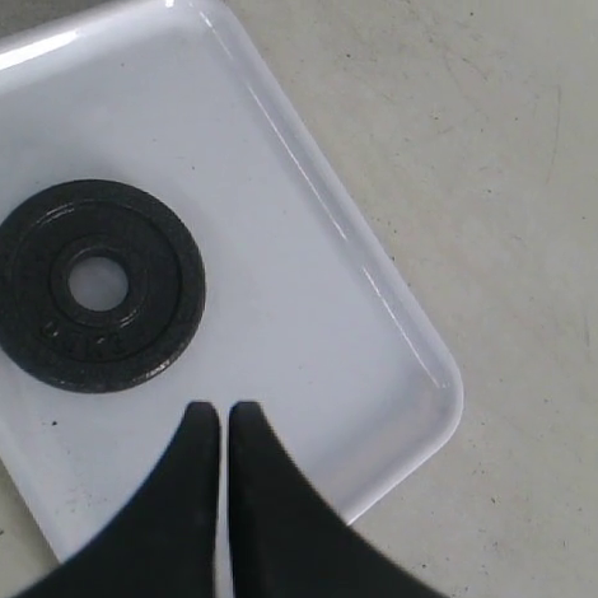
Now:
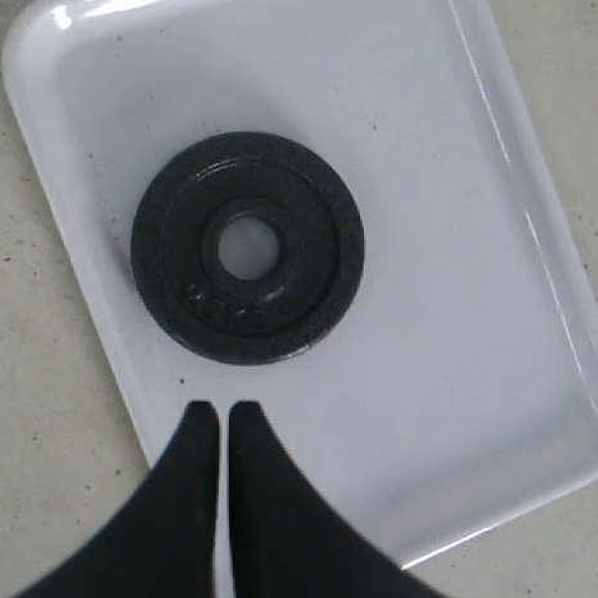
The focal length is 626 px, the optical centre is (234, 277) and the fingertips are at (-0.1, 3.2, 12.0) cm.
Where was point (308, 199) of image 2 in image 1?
[144, 230]
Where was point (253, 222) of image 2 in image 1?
[98, 259]
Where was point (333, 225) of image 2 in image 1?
[171, 249]
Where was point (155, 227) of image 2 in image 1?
[3, 275]
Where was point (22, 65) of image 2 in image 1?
out of view
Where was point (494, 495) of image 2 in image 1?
[367, 473]
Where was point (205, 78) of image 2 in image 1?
[33, 143]
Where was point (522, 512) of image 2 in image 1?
[394, 484]
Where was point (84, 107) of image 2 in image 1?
out of view
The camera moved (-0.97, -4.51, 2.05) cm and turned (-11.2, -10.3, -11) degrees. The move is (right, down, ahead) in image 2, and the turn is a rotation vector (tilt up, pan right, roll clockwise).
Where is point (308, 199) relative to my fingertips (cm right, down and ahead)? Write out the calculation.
Match in image 1: (144, 230)
Lens distortion: small
Without the rotation = (144, 230) rotated by (11.2, 10.3, 11) degrees = (279, 99)
Disparity in y = 99 - 199 = -100 px
Pixels from centre = 99 - 277 = -178 px
Depth = (focal length * move down - pixels from centre * move ahead) / disparity = (626 * (-4.51) - (-178) * 2.05) / (-100) = (-2823.26 - (-364.9)) / (-100) = -2458.36 / (-100) = 24.6 cm
Right of the camera = (x - centre x) * depth / focal length = (308 - 234) * 24.6 / 626 = 2.9 cm
Down from the camera = (y - centre y) * depth / focal length = (199 - 277) * 24.6 / 626 = -3.1 cm
Offset = (right, down, depth) - fingertips = (2.9, -3.1, 24.6) - (-0.1, 3.2, 12.0) = (3.0, -6.3, 12.6) cm
Would the fingertips close on that exact spot? no
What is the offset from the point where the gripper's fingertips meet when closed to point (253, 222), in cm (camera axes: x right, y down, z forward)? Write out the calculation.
Match in image 1: (98, 259)
Lens distortion: small
Without the rotation = (98, 259) rotated by (11.2, 10.3, 11) degrees = (228, 121)
Disparity in y = 121 - 222 = -101 px
Pixels from centre = 121 - 277 = -156 px
Depth = (focal length * move down - pixels from centre * move ahead) / disparity = (626 * (-4.51) - (-156) * 2.05) / (-101) = (-2823.26 - (-319.8)) / (-101) = -2503.46 / (-101) = 24.8 cm
Right of the camera = (x - centre x) * depth / focal length = (253 - 234) * 24.8 / 626 = 0.8 cm
Down from the camera = (y - centre y) * depth / focal length = (222 - 277) * 24.8 / 626 = -2.2 cm
Offset = (right, down, depth) - fingertips = (0.8, -2.2, 24.8) - (-0.1, 3.2, 12.0) = (0.9, -5.4, 12.8) cm
Would the fingertips close on that exact spot? no
